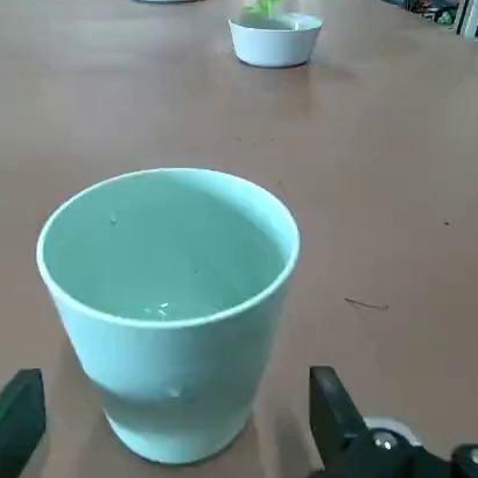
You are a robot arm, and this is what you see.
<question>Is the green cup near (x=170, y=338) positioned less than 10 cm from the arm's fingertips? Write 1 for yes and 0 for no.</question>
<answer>1</answer>
